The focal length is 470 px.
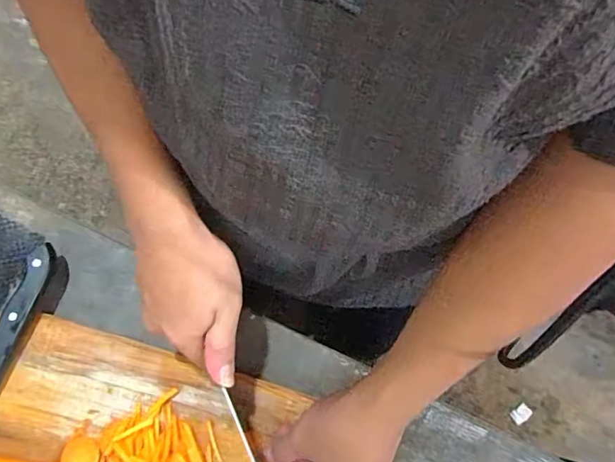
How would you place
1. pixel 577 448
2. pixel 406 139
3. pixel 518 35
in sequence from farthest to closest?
1. pixel 577 448
2. pixel 406 139
3. pixel 518 35

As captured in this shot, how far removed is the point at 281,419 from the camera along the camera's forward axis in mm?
402

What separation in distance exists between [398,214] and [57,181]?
4.277 ft

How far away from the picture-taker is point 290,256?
331mm

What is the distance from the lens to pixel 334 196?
0.828 ft

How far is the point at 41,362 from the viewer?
1.314ft

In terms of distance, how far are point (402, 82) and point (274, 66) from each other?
53 millimetres

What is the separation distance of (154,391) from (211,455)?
0.239 ft

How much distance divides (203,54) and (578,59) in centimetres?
13.6

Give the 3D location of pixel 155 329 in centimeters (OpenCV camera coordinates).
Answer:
(-11.4, 7.4, 34.6)

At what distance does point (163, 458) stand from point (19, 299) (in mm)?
187

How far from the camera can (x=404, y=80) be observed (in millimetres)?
189

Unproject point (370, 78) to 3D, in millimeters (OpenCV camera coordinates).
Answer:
(25, -62, 195)

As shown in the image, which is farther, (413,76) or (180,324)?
(180,324)

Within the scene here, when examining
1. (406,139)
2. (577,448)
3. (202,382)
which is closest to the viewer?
(406,139)

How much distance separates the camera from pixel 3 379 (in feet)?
1.276

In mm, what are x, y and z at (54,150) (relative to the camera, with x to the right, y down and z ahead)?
(-740, -236, 1336)

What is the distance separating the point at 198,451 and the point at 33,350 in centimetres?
17.2

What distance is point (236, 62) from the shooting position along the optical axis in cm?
19.6

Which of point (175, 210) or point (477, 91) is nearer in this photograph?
point (477, 91)

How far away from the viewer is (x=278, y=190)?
0.254 meters

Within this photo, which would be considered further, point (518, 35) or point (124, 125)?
point (124, 125)

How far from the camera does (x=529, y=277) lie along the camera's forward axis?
0.930 ft
